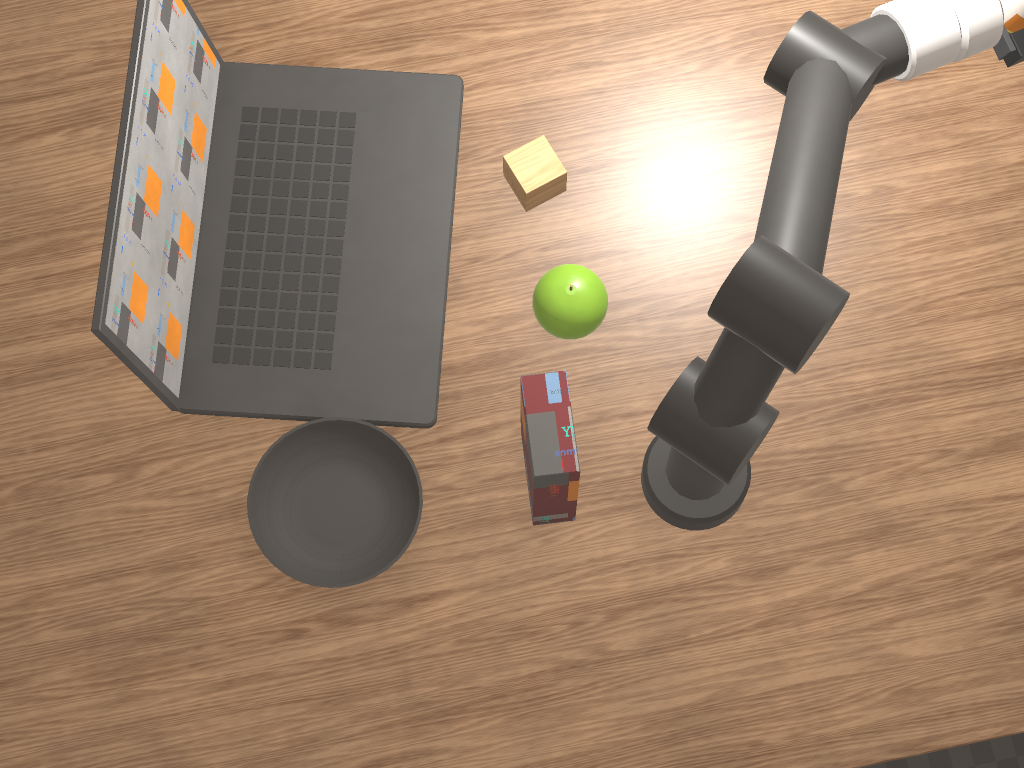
What's the distance to the laptop @ (x=278, y=232) from the camera position? Use a full sentence.
Answer:
The depth of the laptop @ (x=278, y=232) is 1.82 m.
What's the distance to the bowl @ (x=334, y=502) from the camera position? Use a full sentence.
Answer:
The depth of the bowl @ (x=334, y=502) is 1.75 m.
What's the distance to the box @ (x=549, y=447) from the camera position? Use a full sentence.
Answer:
The depth of the box @ (x=549, y=447) is 1.59 m.
What's the distance to the cube @ (x=534, y=173) from the camera position? Use a full sentence.
Answer:
The depth of the cube @ (x=534, y=173) is 1.80 m.
What's the distance to the surface at (x=690, y=648) from the camera position? Use a full sentence.
Answer:
The depth of the surface at (x=690, y=648) is 1.71 m.
What's the distance to the surface at (x=83, y=99) from the camera position? Use a full sentence.
Answer:
The depth of the surface at (x=83, y=99) is 1.88 m.
Quick one: depth of the surface at (x=306, y=153)? Use a full sentence.
Answer:
In camera coordinates, the surface at (x=306, y=153) has a depth of 1.84 m.
